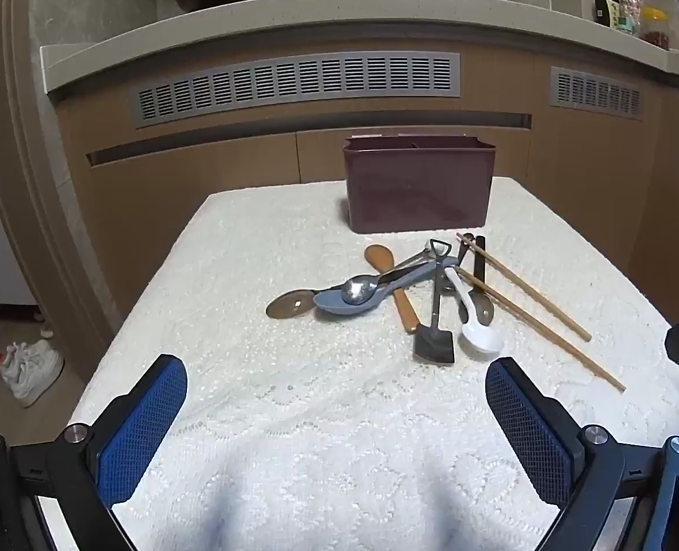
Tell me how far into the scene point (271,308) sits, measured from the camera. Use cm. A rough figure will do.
Roughly 32 centimeters.

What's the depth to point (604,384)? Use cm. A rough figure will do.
Roughly 21 centimeters.

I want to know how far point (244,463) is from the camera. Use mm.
About 190 millimeters from the camera.

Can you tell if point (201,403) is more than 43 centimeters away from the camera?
no

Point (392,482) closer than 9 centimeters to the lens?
no

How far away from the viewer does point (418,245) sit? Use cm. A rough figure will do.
Roughly 40 centimeters from the viewpoint.

